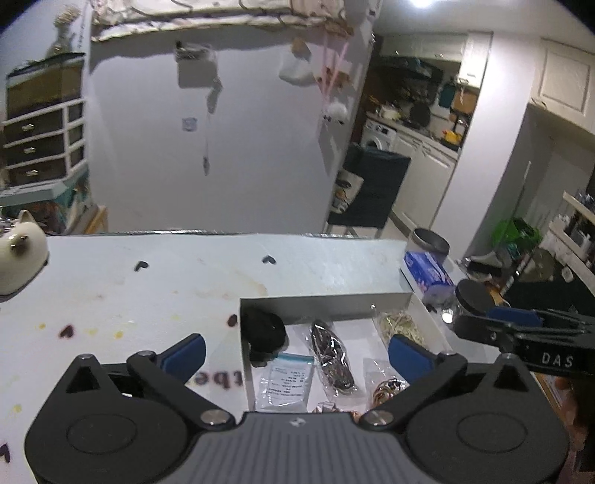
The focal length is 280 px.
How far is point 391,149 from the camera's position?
7.998 feet

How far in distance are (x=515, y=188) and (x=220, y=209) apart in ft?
5.967

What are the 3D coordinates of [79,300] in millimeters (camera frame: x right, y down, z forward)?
(-383, 50, 377)

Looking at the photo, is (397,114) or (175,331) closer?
(175,331)

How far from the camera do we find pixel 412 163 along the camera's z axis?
217.4cm

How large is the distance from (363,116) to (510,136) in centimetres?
205.0

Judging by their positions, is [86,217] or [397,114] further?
[397,114]

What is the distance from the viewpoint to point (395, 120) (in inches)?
96.45

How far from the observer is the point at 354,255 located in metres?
0.631

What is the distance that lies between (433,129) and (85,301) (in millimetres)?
3115

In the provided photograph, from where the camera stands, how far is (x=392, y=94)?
2.772 metres

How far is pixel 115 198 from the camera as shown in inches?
40.62

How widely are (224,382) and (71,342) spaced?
10.15 inches

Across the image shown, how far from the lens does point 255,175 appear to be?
114.4 centimetres

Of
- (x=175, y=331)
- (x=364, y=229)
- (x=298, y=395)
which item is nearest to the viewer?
(x=298, y=395)

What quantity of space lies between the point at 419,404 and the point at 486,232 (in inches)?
77.79

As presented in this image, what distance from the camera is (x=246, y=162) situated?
1095mm

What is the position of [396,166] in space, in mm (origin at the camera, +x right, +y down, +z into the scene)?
(520, -549, 1299)

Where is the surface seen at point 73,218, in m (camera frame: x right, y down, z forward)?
(-0.886, -0.212, 0.824)

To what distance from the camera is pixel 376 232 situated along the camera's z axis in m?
1.617

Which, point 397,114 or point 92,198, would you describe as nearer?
point 92,198

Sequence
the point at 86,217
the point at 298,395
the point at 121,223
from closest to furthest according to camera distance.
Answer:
the point at 298,395 < the point at 86,217 < the point at 121,223

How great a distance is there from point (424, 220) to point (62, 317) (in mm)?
2345
